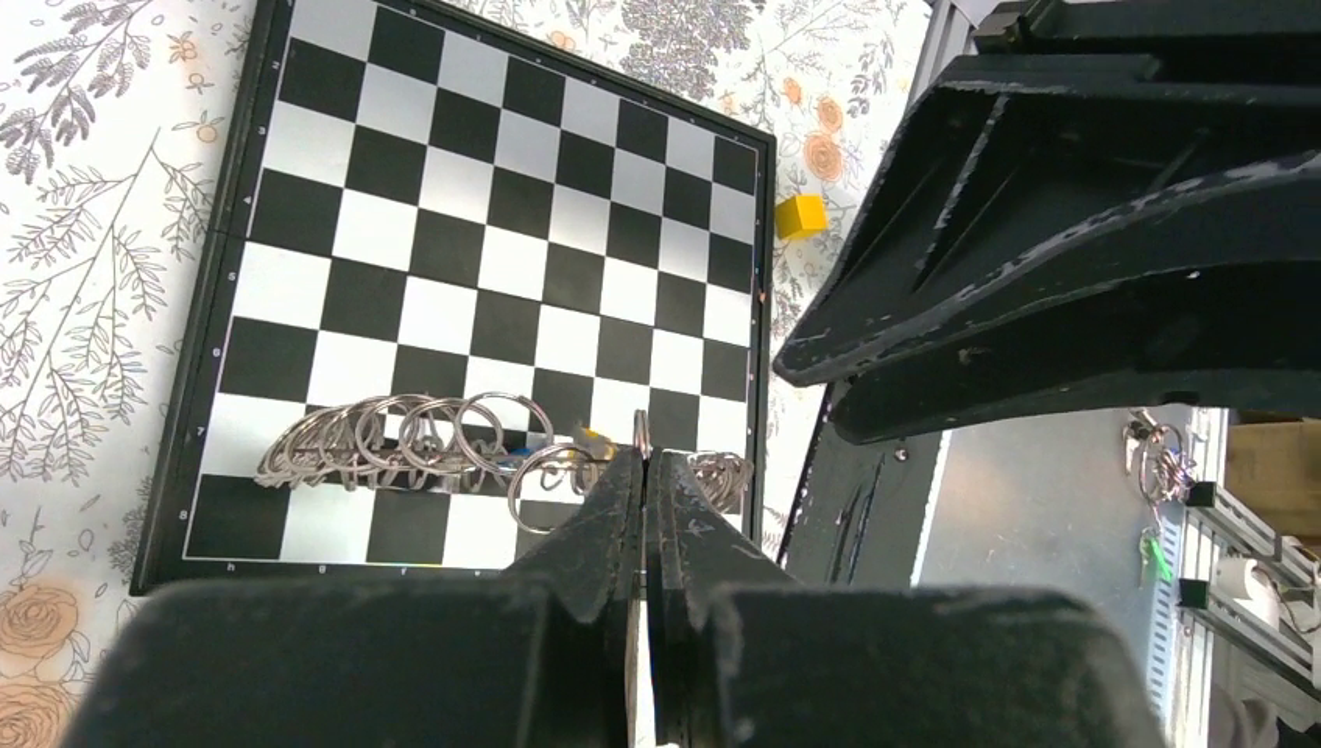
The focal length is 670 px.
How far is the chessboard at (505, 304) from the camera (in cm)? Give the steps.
Actual size ≈ 31.8 cm
Edge pixels: (194, 293), (769, 314)
Size in the image = √((769 − 194)² + (314 − 293)²) = 575 px
Distance = focal length × actual size / size in the image = 670 × 31.8 / 575 = 37.1 cm
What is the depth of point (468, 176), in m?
0.361
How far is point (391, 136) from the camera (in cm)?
34.4
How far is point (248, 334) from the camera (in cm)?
30.0
